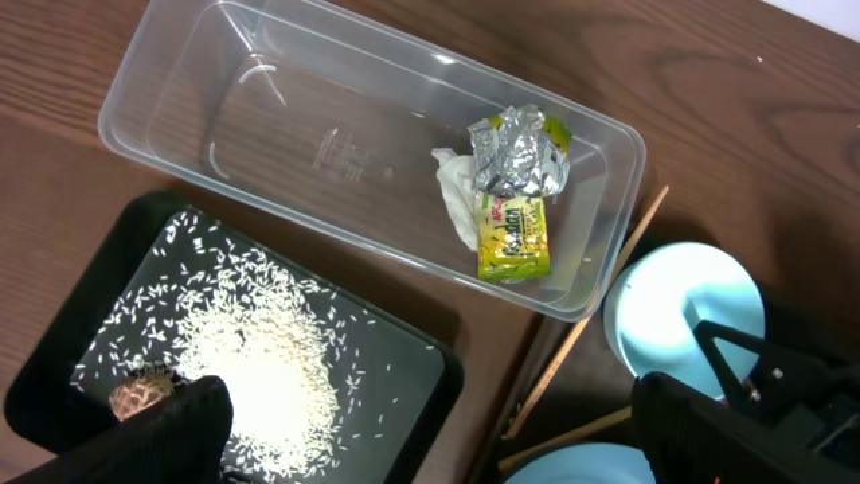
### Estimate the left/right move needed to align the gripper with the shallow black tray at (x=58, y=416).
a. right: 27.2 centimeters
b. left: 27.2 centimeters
b.

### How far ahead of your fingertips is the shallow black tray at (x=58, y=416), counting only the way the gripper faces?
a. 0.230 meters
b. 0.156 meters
b.

